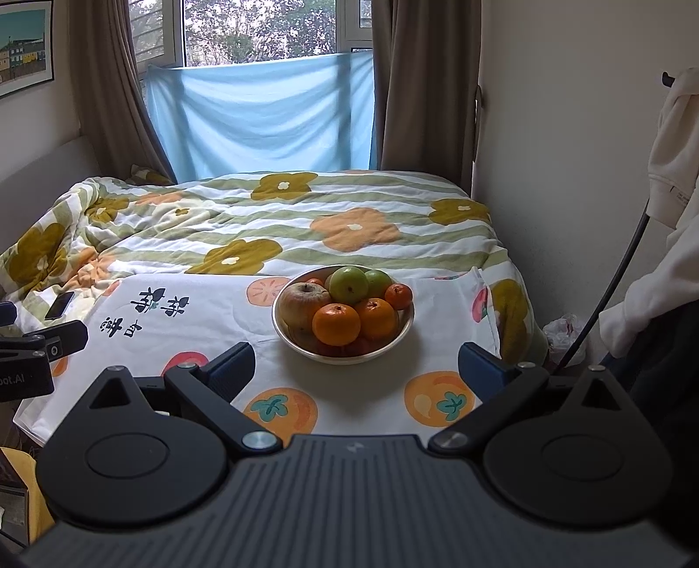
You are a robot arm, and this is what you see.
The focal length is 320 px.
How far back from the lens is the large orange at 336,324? 38.4 cm
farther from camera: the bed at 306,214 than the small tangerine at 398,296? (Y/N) Y
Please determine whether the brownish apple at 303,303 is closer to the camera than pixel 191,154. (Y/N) Y
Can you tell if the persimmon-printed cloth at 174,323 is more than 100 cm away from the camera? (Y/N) N
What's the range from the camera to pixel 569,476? 3.9 cm
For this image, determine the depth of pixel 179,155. 164.9 cm
